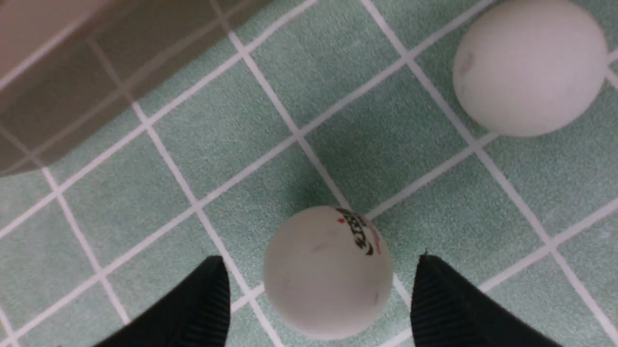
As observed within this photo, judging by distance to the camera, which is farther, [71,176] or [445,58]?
[71,176]

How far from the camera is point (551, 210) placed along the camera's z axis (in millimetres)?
145

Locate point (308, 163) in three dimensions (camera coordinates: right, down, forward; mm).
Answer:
(-1, -6, 161)

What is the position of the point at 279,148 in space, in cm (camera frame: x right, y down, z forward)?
(-1.2, -1.2, 16.3)

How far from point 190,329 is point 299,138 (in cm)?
9.2

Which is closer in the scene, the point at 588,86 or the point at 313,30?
the point at 588,86

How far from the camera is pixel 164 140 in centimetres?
17.1

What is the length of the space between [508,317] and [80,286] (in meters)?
0.16

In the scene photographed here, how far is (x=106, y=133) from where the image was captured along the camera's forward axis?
17.5 centimetres

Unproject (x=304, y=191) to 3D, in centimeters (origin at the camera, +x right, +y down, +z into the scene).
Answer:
(-0.2, 0.4, 16.0)

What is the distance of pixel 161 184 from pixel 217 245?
33 mm

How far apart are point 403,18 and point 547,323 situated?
0.378ft

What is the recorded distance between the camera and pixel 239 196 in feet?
0.54

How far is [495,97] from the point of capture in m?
0.12

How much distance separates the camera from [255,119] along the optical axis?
0.543ft

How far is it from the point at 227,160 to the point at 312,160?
33 mm

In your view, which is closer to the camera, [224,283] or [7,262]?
[224,283]

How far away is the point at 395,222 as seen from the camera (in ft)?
0.50

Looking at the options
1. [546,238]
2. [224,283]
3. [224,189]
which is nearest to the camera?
[224,283]

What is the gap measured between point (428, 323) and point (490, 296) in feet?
0.17

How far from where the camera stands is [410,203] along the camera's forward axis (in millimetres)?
153

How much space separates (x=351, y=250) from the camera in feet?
0.40

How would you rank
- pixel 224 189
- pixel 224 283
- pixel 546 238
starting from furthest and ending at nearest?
pixel 224 189 > pixel 546 238 > pixel 224 283
